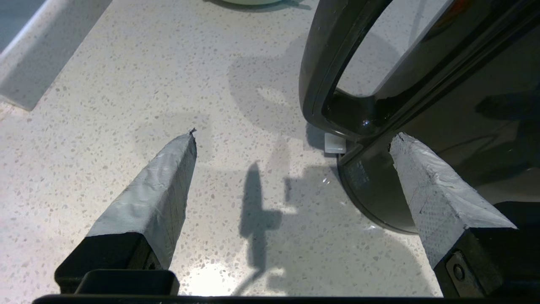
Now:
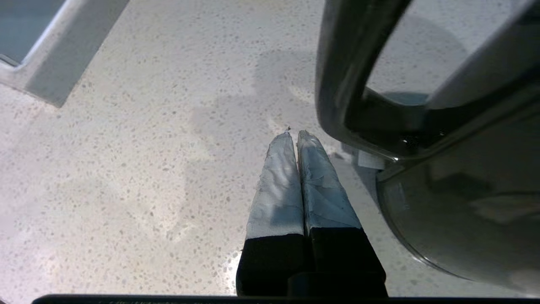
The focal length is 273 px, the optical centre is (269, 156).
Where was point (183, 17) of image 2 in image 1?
[162, 29]
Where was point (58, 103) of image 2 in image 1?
[28, 106]
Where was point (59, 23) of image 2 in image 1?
[36, 26]
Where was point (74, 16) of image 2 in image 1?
[52, 20]
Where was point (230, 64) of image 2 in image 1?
[210, 74]
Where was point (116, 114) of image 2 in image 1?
[95, 118]
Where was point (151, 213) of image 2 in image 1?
hidden
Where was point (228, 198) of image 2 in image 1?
[212, 196]
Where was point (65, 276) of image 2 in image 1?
[41, 282]
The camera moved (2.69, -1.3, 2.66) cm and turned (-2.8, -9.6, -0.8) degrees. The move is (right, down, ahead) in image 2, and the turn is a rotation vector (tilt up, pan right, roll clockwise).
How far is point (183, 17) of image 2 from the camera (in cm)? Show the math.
In image 1: (162, 29)
Lens distortion: small
Corrected for the turn = (162, 29) rotated by (2.8, 9.6, 0.8) degrees = (212, 18)
Shift in x = 212 - 183 = 29 px
Pixels from centre = 212 - 269 = -57 px
Depth = (focal length * move right - pixels from centre * move ahead) / shift = (273 * 2.69 - (-57) * 2.66) / 29 = (734.37 - (-151.62)) / 29 = 885.99 / 29 = 30.6 cm
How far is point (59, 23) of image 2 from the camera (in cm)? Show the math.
In image 1: (36, 26)
Lens distortion: small
Corrected for the turn = (36, 26) rotated by (2.8, 9.6, 0.8) degrees = (103, 23)
Shift in x = 103 - 59 = 44 px
Pixels from centre = 103 - 269 = -166 px
Depth = (focal length * move right - pixels from centre * move ahead) / shift = (273 * 2.69 - (-166) * 2.66) / 44 = (734.37 - (-441.56)) / 44 = 1175.93 / 44 = 26.7 cm
